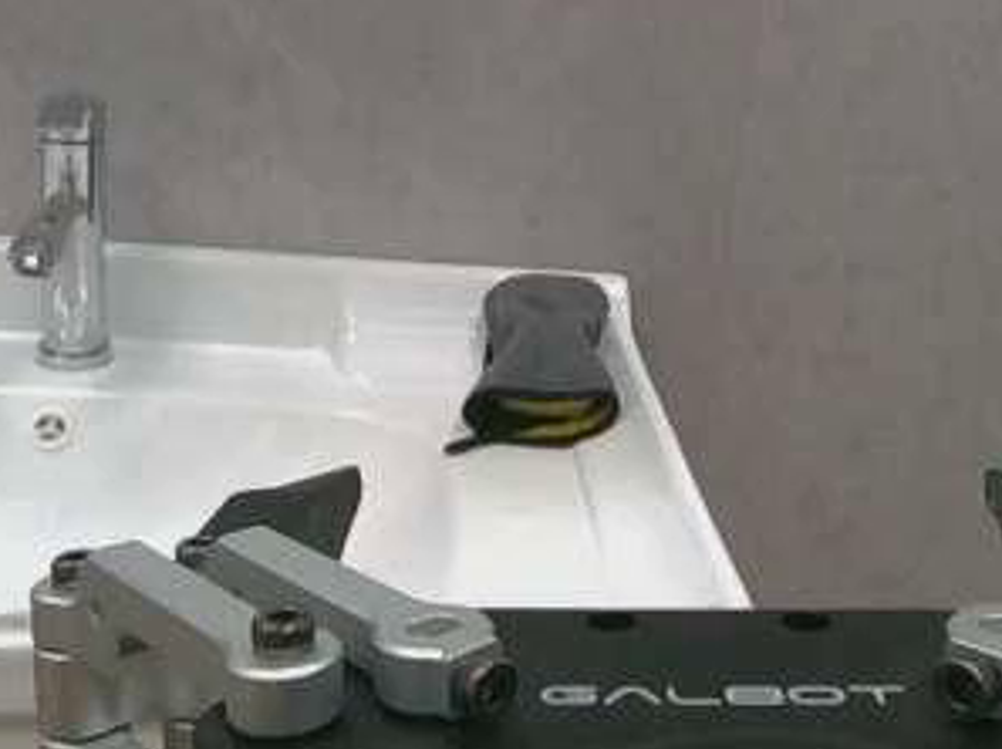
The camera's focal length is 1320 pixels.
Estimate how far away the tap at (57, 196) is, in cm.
82.4
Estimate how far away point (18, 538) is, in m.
0.731
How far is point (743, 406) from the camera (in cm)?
91.2
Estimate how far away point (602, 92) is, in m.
0.845
